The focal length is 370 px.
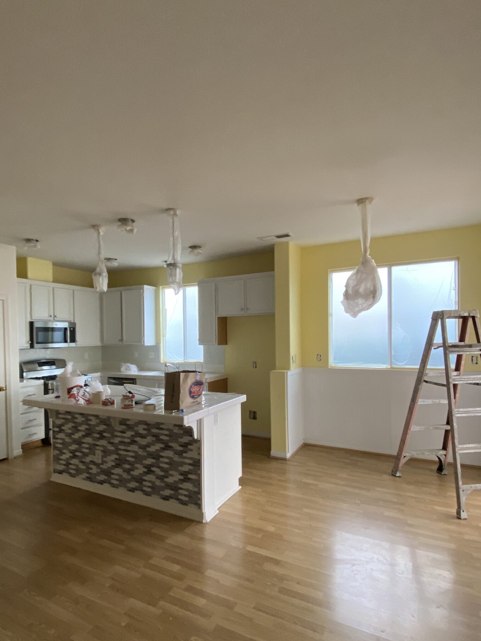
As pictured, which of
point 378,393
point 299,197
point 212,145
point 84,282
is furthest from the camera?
point 84,282

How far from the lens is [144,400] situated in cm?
317

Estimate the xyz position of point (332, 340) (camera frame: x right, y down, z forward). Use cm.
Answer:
(116, 28, 480)

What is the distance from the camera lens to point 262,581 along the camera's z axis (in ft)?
6.93

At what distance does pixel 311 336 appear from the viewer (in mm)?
4878

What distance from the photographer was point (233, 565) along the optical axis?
7.44ft

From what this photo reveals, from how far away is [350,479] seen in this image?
368 centimetres

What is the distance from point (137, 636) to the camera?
1.68 m

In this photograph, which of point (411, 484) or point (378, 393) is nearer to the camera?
point (411, 484)

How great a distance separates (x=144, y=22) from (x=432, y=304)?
3997 mm

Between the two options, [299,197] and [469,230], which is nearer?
[299,197]

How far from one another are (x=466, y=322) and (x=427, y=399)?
938mm

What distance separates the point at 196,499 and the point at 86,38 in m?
2.93

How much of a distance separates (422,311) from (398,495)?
2068mm

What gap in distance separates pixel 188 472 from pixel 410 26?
2914 mm

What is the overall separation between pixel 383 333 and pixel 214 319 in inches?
88.8

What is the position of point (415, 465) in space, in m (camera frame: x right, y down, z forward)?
(1.91, 1.62, 4.10)

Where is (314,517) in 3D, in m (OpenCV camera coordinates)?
(0.59, 1.60, 2.90)

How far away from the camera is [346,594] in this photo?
203 cm

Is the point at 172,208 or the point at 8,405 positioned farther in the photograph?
the point at 8,405

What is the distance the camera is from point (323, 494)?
3.34 meters

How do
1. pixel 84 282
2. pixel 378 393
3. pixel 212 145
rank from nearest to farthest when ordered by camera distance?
pixel 212 145 → pixel 378 393 → pixel 84 282

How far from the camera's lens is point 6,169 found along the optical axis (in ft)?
7.67
